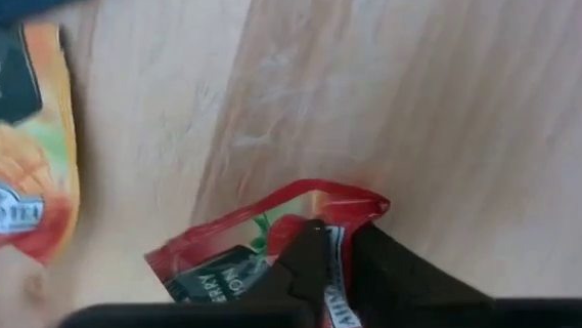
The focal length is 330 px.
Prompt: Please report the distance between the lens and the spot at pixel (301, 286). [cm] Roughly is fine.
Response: 6 centimeters

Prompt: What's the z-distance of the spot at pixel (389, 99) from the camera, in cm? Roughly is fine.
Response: 9 centimeters

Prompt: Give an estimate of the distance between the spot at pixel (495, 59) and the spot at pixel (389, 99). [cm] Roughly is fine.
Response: 3 centimeters

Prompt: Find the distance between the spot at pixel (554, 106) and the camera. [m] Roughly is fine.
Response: 0.09 meters

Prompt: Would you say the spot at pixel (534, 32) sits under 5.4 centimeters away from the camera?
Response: no

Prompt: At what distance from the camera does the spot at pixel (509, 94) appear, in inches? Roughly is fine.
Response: 4 inches

